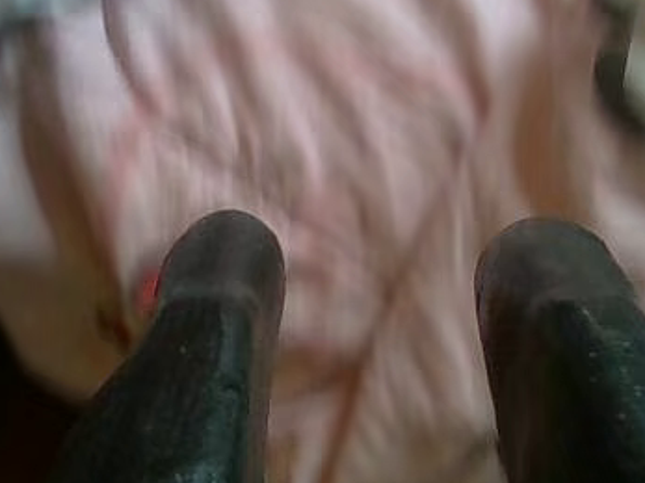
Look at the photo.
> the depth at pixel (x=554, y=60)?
Somewhere near 26.8 centimetres.
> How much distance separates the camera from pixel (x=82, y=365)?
Looks like 35.6 centimetres.
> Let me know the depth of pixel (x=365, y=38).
That's 32.6 centimetres.
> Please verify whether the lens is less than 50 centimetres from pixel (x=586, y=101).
yes
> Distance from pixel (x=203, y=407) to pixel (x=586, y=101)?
Around 22.3 centimetres, point to point.
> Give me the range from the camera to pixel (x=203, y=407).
Estimated at 6.2 centimetres.
